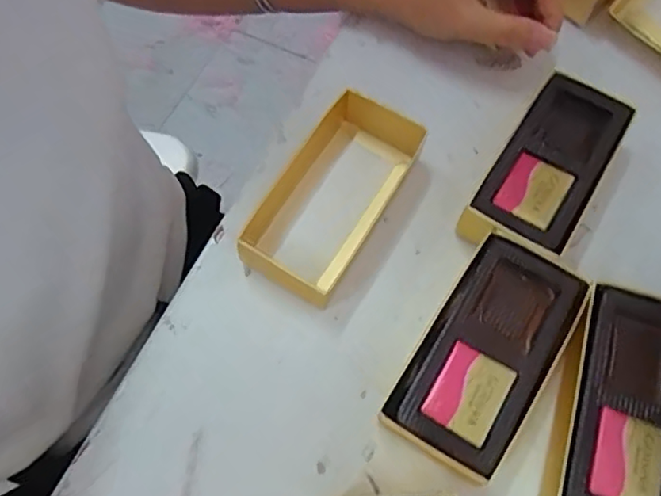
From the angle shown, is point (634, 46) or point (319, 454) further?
point (634, 46)

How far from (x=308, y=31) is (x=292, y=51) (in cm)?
5.8

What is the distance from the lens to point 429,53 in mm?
400

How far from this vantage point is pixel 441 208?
356 mm

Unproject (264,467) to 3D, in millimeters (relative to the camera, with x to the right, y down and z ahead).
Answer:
(-32, 107, 297)

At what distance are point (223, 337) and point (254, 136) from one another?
97.1 centimetres

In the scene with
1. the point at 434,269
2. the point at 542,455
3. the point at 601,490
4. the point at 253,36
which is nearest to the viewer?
the point at 601,490

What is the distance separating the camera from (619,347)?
0.297 m

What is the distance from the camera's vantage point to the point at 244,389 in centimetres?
30.9

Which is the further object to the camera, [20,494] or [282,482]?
[20,494]

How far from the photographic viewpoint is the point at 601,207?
0.366 metres

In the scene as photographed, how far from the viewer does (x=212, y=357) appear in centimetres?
31.5

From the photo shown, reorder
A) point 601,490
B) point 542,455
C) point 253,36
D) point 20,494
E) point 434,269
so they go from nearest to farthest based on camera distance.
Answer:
point 601,490
point 542,455
point 434,269
point 20,494
point 253,36

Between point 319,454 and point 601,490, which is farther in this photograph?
point 319,454

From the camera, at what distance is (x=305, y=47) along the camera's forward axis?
1343 millimetres

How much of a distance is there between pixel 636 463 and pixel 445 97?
0.773 feet

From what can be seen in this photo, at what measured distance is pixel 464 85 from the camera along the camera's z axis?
15.46 inches

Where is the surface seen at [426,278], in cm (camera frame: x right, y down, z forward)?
(5.4, 1.7, 34.1)

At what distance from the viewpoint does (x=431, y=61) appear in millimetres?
400

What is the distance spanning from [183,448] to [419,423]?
0.381 ft

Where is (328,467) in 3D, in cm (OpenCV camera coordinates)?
(-0.1, 10.8, 29.7)

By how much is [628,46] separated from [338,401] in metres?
0.305

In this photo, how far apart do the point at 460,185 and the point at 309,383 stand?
0.481 ft
